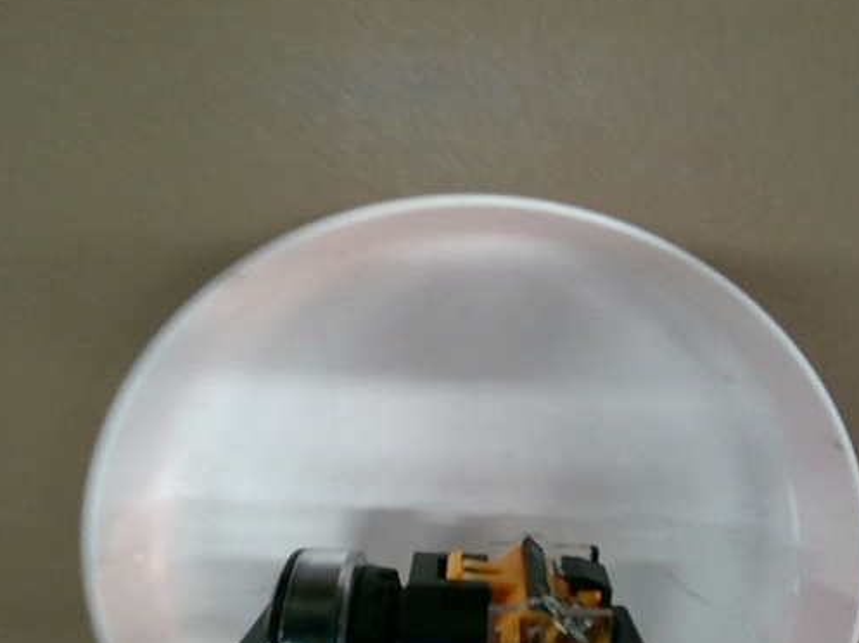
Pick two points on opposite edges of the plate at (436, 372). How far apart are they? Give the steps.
Actual size ≈ 16.8 cm
Edges: (99, 440), (858, 473)
Apparent size = sqrt((858 - 99)^2 + (473 - 440)^2) = 760 px
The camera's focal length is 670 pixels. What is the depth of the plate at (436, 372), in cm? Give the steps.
Distance from the camera = focal length * actual size / apparent size = 670 * 16.8 / 760 = 14.8 cm
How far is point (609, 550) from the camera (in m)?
0.171
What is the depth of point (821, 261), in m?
0.155
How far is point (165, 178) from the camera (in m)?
0.154
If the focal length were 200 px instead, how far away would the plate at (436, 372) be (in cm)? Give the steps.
Distance from the camera = focal length * actual size / apparent size = 200 * 16.8 / 760 = 4.4 cm
